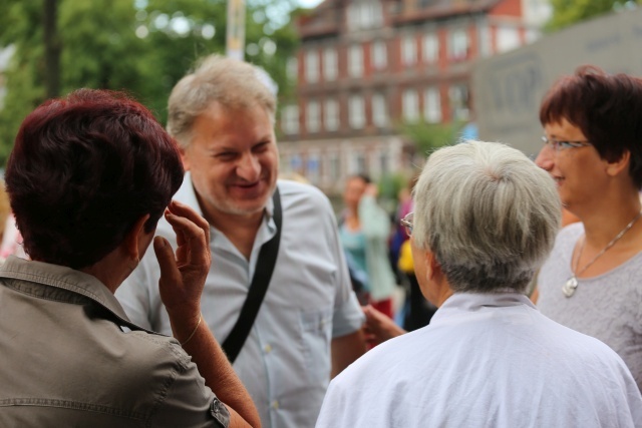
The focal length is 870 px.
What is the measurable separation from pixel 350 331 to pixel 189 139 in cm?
99

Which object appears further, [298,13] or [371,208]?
[298,13]

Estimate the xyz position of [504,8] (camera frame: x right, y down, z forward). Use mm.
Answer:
(11400, -12806, 54406)

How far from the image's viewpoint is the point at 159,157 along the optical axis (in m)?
1.84

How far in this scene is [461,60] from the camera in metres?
54.4

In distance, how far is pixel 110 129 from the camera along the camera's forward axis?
177 cm

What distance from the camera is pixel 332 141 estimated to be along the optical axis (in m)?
60.4

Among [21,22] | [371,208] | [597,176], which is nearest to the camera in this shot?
[597,176]

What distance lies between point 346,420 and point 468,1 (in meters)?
54.8

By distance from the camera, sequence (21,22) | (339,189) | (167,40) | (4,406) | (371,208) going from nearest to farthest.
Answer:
1. (4,406)
2. (371,208)
3. (21,22)
4. (167,40)
5. (339,189)

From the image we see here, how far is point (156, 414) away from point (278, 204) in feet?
4.99

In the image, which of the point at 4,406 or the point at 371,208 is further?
the point at 371,208

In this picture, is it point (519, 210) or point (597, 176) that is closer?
point (519, 210)

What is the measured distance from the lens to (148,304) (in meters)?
2.73

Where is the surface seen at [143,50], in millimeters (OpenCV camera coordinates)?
(-5142, -4749, 25375)

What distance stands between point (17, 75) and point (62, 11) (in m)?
2.80

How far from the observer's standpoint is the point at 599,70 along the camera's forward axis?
9.87 ft

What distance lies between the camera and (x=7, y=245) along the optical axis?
530cm

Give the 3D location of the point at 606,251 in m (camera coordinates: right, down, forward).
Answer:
(0.96, 0.12, 2.94)

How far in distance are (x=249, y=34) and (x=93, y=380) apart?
32.8 m

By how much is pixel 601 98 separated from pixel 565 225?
3.66ft

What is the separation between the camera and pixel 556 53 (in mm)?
7035

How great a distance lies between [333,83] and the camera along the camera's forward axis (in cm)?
5966
